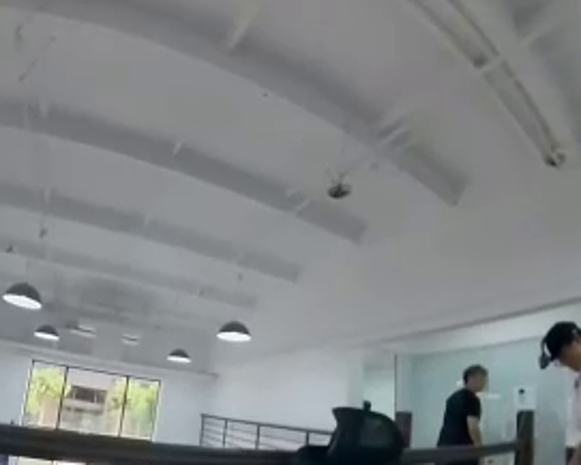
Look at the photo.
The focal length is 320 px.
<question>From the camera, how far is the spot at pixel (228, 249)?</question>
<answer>4.767 m</answer>
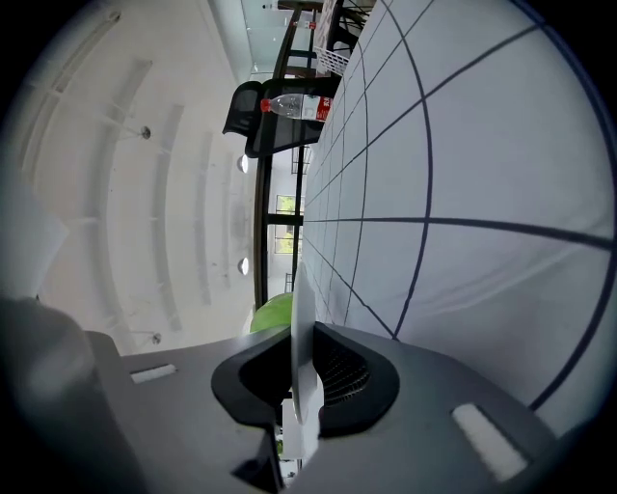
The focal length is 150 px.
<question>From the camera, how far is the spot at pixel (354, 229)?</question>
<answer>0.147 m</answer>
